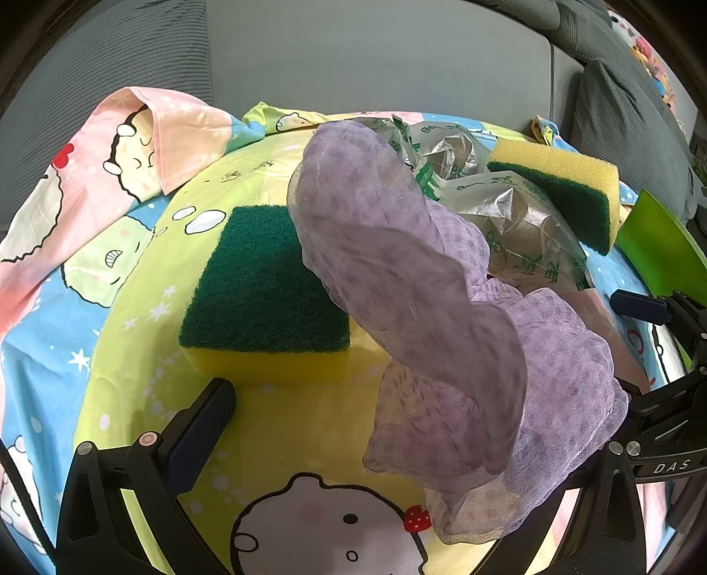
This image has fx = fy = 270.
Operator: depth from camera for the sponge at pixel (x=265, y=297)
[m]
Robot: The depth is 0.102m.
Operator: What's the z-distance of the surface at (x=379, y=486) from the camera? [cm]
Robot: The depth is 8.4cm.
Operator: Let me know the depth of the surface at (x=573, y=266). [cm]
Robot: Maybe 10.5cm.
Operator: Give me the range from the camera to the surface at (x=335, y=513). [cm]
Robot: Its depth is about 7.7cm.
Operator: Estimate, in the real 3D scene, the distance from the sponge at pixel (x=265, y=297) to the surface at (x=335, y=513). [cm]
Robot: approx 8.7cm
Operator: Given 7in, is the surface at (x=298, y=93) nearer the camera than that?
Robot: No
